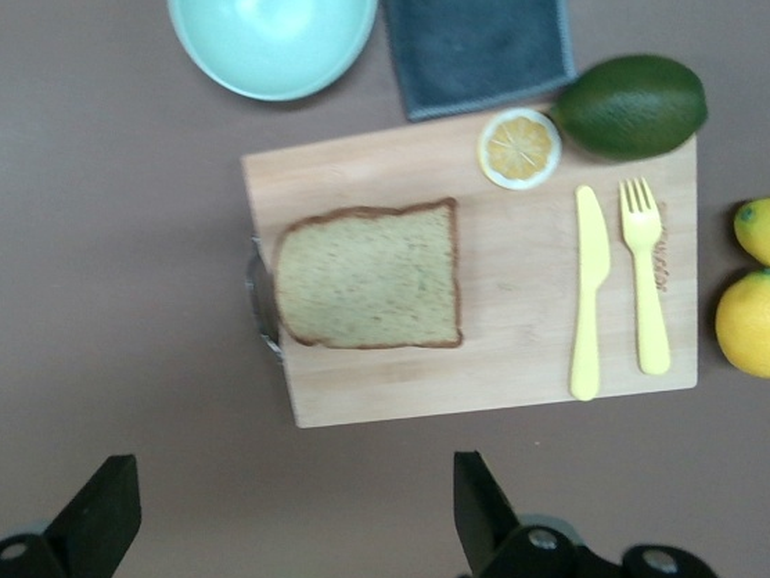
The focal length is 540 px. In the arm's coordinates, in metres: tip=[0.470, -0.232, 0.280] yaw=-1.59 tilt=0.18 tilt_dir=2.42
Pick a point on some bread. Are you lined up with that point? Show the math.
Bread: at (364, 276)
Where the gripper would land: (353, 259)
Gap right in the image ≈ 0.008 m
Gap up in the image ≈ -0.013 m
Image right, in the arm's axes = (cos(yaw), sin(yaw)) = (cos(-1.59), sin(-1.59)) = (-0.019, -1.000)
Image up, in the arm's axes = (-sin(yaw), cos(yaw)) = (1.000, -0.019)
Move = gap right × image right + gap up × image up = 0.008 × (-0.019, -1.000) + (-0.013) × (1.000, -0.019) = (-0.013, -0.008) m
New position = tip + move = (0.470, -0.232) + (-0.013, -0.008) = (0.457, -0.240) m
Length of the move = √((-0.013)² + (-0.008)²) = 0.015 m
Lined up (within 0.02 m)? 0.015 < 0.02, so yes
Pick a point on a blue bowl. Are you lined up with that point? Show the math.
Blue bowl: at (272, 7)
Where the gripper would land: (353, 259)
Gap right in the image ≈ -0.059 m
Gap up in the image ≈ 0.184 m
Image right, in the arm's axes = (cos(yaw), sin(yaw)) = (cos(-1.59), sin(-1.59)) = (-0.019, -1.000)
Image up, in the arm's axes = (-sin(yaw), cos(yaw)) = (1.000, -0.019)
Move = gap right × image right + gap up × image up = -0.059 × (-0.019, -1.000) + 0.184 × (1.000, -0.019) = (0.185, 0.056) m
New position = tip + move = (0.470, -0.232) + (0.185, 0.056) = (0.655, -0.176) m
Length of the move = √(0.185² + 0.056²) = 0.193 m
Lined up (within 0.02 m)? 0.193 ≥ 0.02, so no
